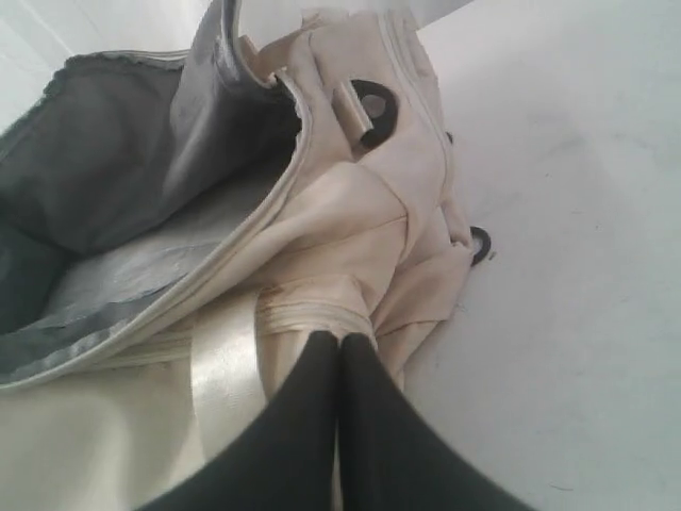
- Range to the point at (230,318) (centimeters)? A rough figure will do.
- About 23 centimeters.
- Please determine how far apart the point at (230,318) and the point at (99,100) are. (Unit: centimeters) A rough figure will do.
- About 36 centimeters.
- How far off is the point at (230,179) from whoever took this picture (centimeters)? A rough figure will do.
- About 42 centimeters.
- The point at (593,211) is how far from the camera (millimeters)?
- About 324 millimeters.
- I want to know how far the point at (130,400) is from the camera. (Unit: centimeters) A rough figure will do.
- About 27 centimeters.
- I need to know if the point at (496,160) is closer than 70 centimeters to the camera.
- Yes.
